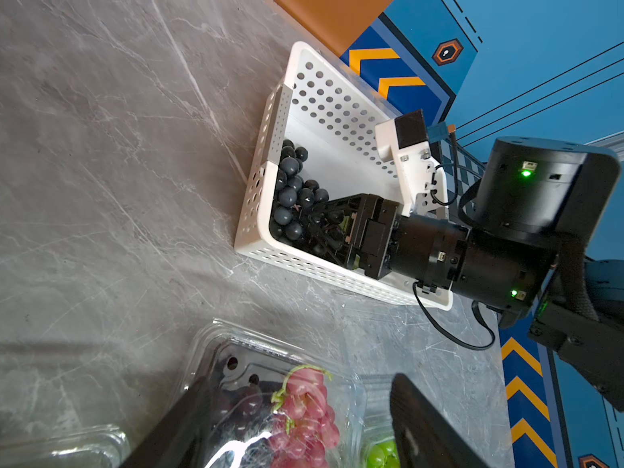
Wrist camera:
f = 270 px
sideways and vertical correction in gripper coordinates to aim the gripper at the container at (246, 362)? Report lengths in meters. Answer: left by 0.04 meters and down by 0.07 meters
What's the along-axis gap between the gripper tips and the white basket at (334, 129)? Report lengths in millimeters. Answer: approx. 334 millimeters
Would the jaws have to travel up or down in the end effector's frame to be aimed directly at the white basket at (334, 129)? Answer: up
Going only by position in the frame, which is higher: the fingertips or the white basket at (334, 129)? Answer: the white basket at (334, 129)
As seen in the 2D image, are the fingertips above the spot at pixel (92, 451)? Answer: yes
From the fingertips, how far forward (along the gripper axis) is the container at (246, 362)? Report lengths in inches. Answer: approx. 3 inches
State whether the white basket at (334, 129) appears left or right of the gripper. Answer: right
